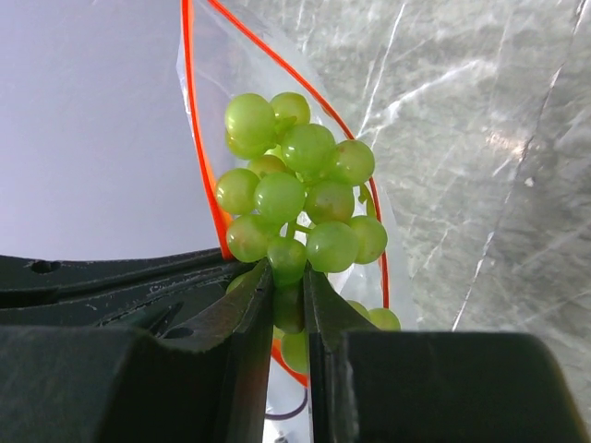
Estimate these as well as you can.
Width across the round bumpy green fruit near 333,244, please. It's about 1.8 centimeters across.
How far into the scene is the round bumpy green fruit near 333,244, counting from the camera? The camera is 12.1 centimeters from the round bumpy green fruit near 333,244.
